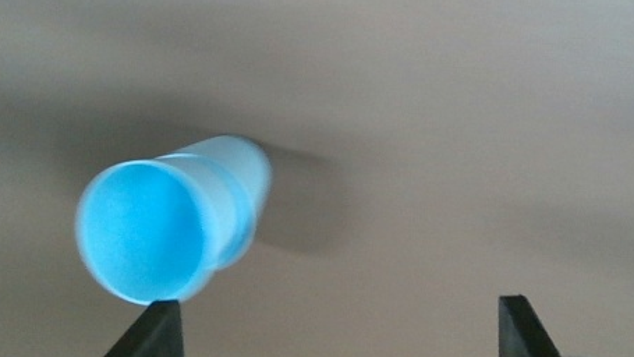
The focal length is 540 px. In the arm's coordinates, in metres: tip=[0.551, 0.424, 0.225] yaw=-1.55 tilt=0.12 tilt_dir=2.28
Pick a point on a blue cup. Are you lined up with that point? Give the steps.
Blue cup: pixel (205, 221)
Spot straight below the gripper: (389, 130)
Error right in the image ≈ -0.085 m
Error up in the image ≈ -0.016 m
Image right, in the arm's axes = (cos(yaw), sin(yaw)) = (cos(-1.55), sin(-1.55)) = (0.021, -1.000)
Image up, in the arm's axes = (-sin(yaw), cos(yaw)) = (1.000, 0.021)
Move = error right * image right + error up * image up = -0.085 * (0.021, -1.000) + (-0.016) * (1.000, 0.021) = (-0.018, 0.085) m
New position = tip + move = (0.551, 0.424) + (-0.018, 0.085) = (0.533, 0.509) m
Distance to move = sqrt((-0.018)^2 + 0.085^2) = 0.087 m
Lined up (within 0.02 m)? 0.087 >= 0.02, so no
